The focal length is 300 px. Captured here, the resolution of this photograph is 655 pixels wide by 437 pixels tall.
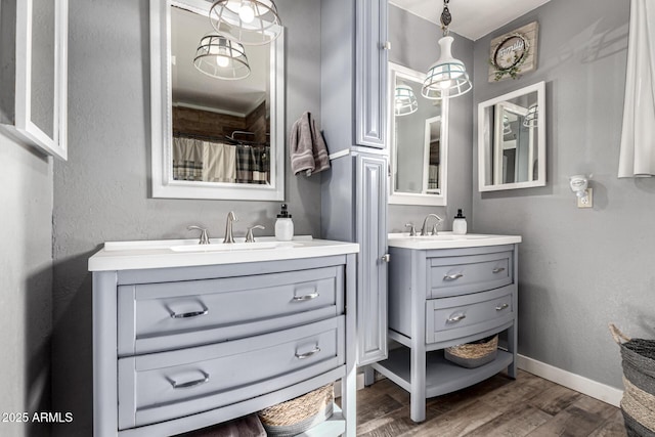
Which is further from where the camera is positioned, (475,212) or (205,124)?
(475,212)

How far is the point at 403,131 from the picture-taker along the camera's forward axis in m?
2.13

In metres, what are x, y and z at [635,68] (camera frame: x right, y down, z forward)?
(1.60, -0.78, 1.57)

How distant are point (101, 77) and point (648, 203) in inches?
107

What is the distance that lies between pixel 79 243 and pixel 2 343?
0.57m

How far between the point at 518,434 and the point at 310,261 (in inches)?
53.1

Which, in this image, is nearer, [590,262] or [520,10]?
[590,262]

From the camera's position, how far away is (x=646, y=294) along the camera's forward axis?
1600mm

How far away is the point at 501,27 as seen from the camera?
2314mm

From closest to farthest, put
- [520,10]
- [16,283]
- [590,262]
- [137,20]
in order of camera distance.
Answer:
[16,283], [137,20], [590,262], [520,10]

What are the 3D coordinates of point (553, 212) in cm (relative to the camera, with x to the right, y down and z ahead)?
(149, -4, 199)

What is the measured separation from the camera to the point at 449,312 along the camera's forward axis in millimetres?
1611

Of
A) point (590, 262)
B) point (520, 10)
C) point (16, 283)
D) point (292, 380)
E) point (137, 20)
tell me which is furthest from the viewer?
point (520, 10)

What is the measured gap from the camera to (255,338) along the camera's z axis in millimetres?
1012

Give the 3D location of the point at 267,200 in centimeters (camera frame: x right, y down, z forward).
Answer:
(-32, -10, 164)

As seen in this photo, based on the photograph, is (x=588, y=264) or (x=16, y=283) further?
(x=588, y=264)

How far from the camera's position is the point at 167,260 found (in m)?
0.88

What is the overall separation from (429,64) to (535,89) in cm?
74

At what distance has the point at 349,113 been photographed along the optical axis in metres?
1.55

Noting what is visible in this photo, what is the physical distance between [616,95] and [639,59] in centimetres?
20

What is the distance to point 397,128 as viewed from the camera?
2.10 meters

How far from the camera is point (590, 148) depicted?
182cm

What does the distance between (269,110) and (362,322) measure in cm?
125
